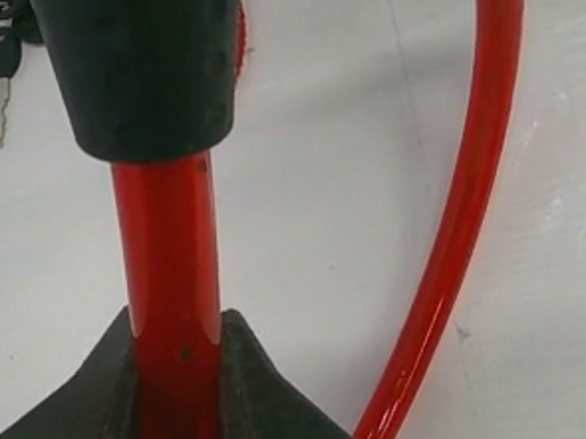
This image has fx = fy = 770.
(1) Pixel column 199, row 30 — depth?
Options: 0.053 m | 0.117 m | 0.079 m
Solution: 0.079 m
(2) Find the depth of pixel column 525, row 308.
Options: 0.247 m | 0.166 m
Solution: 0.247 m
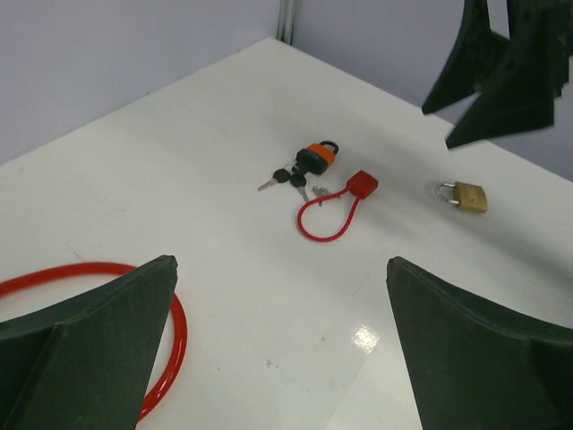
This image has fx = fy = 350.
(3) Pixel column 272, row 167 — depth?
Options: 0.508 m | 0.305 m | 0.184 m
Solution: 0.508 m
(4) Find the depth of pixel column 317, row 277.
Options: 0.261 m | 0.169 m | 0.404 m
Solution: 0.404 m
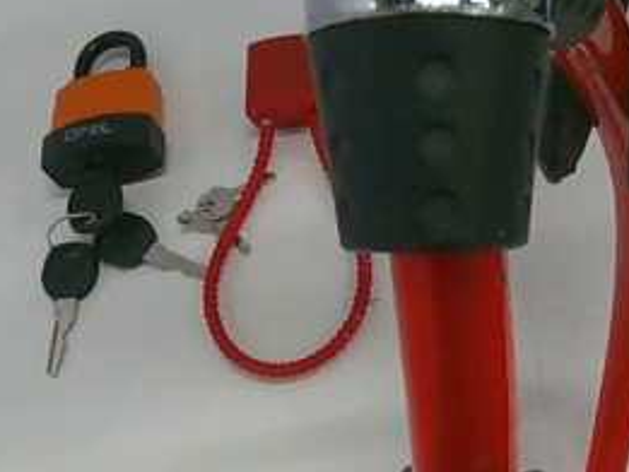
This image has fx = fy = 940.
(5) Pixel column 574, row 280 — depth?
Options: 0.197 m | 0.512 m | 0.318 m
Solution: 0.318 m
(6) Find the depth of pixel column 297, row 362.
Options: 0.165 m | 0.335 m
Solution: 0.335 m
